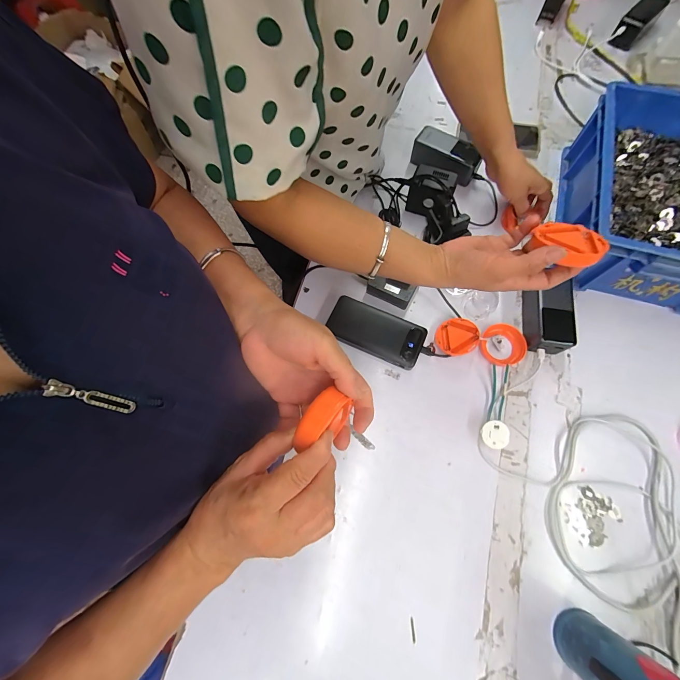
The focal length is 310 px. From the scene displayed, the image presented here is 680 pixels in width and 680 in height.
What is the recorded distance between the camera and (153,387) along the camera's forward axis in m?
0.214

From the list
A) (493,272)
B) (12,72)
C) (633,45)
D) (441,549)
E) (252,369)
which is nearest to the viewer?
(12,72)

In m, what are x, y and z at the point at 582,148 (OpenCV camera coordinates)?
(0.450, -0.355, 0.568)

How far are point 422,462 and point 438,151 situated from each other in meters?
0.566

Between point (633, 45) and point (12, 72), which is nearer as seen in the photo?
point (12, 72)

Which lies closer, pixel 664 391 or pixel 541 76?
pixel 664 391

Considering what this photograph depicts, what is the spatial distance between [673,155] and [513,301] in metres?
0.385

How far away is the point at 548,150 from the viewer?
659mm

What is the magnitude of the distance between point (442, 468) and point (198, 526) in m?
0.335

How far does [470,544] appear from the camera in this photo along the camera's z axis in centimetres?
40.7

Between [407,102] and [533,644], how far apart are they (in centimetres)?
99.7

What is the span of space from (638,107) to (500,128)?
35.6 centimetres

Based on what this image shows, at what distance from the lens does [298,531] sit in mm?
221

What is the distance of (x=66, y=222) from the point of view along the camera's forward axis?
0.172 m

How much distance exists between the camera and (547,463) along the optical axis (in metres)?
0.446

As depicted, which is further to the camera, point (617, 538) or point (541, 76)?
point (541, 76)

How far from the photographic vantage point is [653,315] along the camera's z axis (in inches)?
20.44

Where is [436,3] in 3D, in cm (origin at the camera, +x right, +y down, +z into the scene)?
(9.8, -34.3, 31.3)

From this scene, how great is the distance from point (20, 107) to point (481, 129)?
20.69 inches

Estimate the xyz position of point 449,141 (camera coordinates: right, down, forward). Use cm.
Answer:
(21.0, -38.1, 58.8)

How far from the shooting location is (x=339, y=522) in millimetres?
426

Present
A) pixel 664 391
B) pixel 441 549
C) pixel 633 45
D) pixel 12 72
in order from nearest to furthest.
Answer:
pixel 12 72, pixel 441 549, pixel 664 391, pixel 633 45

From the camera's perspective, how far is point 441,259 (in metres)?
0.358
